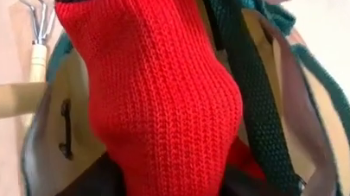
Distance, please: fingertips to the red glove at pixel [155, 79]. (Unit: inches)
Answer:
1.8 in.
